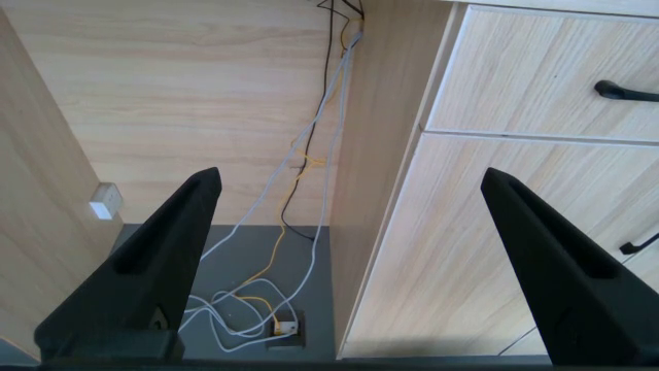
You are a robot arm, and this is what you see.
Pixel [325, 266] lies at roughly 1107 mm from the camera.
As far as I can tell, pixel [106, 175] is 1010 mm from the camera.
Behind pixel [492, 20], at a greater camera distance, sits pixel [22, 313], by 504 mm.
